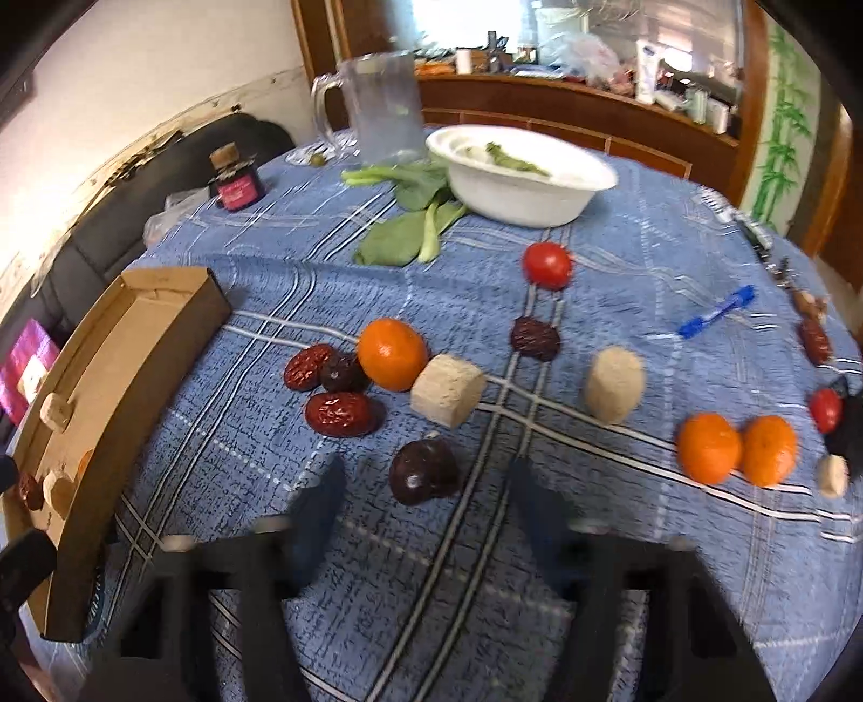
Tell me how wide the dark round fruit at <424, 471> is. [inches]
1.0

Measure the straight-line distance from the dark round fruit at <424, 471> to the blue pen at <705, 320>. [inches]
8.0

which one is more distant the orange at <391, 352> or the dark round fruit at <424, 471>
orange

